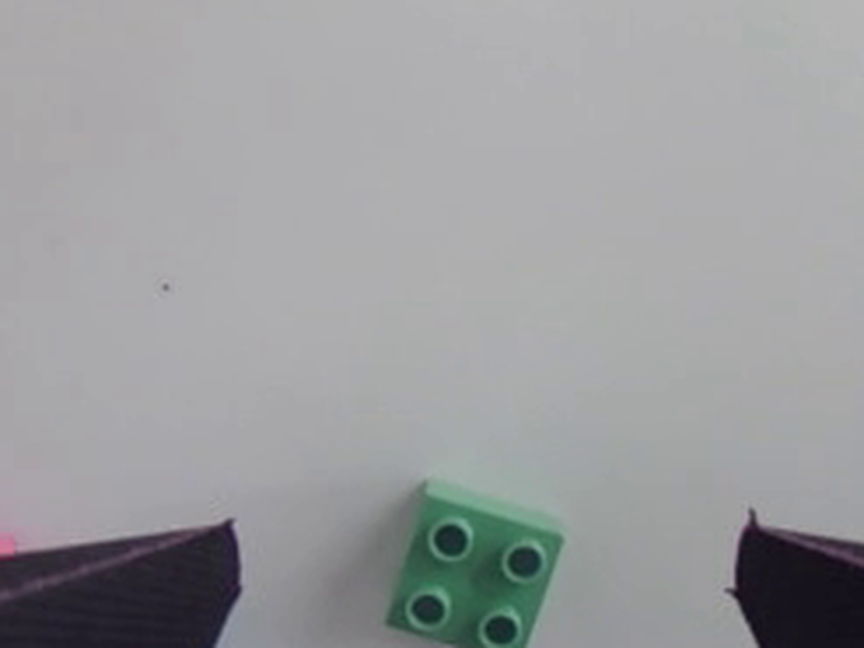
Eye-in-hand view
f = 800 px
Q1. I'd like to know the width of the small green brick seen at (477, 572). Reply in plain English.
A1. 3.0 centimeters or so.

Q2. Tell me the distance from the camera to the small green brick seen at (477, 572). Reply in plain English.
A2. The depth is 16.3 centimeters.

